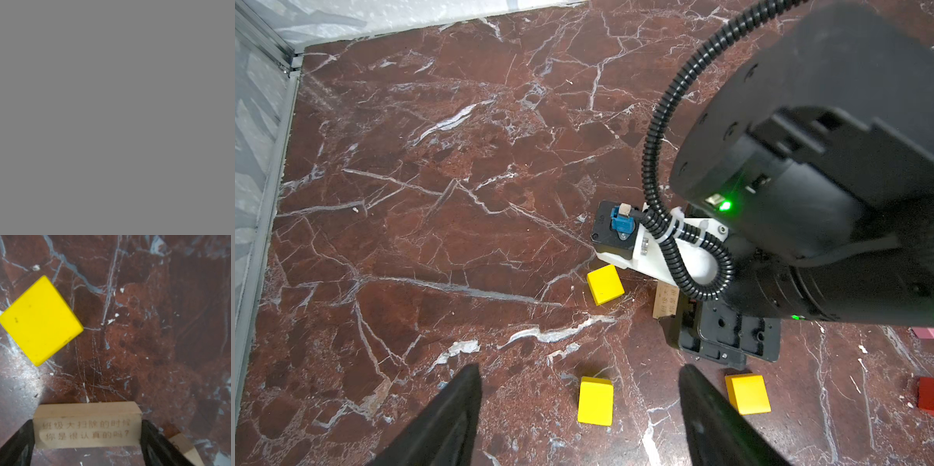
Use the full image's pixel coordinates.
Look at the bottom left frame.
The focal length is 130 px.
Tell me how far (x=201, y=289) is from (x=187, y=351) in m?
0.041

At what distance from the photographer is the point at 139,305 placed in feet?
0.317

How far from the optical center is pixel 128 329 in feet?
0.320

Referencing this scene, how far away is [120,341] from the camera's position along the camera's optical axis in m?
0.098

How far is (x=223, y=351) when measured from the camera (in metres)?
0.118

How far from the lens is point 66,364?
9.1 cm

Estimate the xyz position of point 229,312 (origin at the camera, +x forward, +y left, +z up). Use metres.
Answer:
(0.113, -0.078, 0.025)

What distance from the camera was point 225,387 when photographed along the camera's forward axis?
12.4 cm

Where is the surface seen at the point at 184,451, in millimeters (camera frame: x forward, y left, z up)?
(110, -49, -69)

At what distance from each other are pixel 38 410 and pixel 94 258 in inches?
4.17

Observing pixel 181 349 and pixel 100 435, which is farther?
pixel 181 349

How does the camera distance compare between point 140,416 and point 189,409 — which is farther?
point 189,409

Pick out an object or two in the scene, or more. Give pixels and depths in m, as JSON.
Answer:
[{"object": "tan plank", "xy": [86, 410], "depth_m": 0.089}]

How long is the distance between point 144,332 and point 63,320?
6.1cm

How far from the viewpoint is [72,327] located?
0.197 ft

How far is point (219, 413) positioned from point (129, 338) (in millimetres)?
97

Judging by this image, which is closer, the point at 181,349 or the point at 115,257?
the point at 115,257

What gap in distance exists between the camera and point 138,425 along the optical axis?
9.4cm
